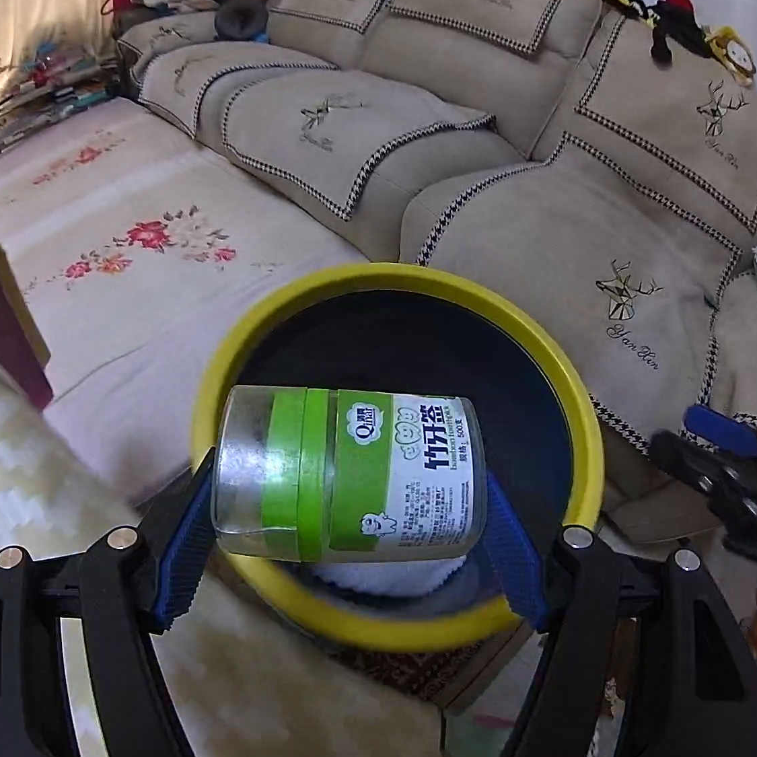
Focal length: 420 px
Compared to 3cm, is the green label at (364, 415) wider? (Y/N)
N.
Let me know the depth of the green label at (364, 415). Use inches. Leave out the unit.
4.1
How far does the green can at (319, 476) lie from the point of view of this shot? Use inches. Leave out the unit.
3.6
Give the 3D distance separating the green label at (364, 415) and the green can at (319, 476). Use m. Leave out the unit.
0.020
